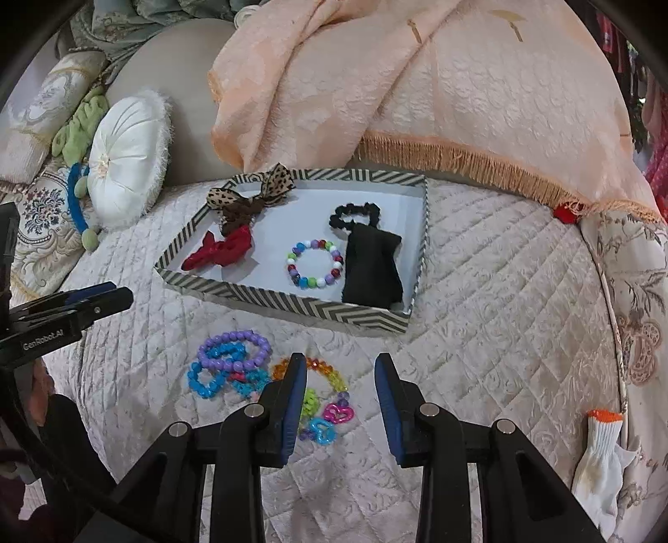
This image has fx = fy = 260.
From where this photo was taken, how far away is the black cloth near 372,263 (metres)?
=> 0.234 m
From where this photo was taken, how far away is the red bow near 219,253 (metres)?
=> 0.285 m
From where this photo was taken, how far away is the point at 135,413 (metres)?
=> 0.198 m
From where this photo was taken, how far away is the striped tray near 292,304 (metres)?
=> 0.237 m
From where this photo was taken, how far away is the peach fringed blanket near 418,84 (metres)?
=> 0.258 m
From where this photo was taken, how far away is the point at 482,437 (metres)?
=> 0.065 m
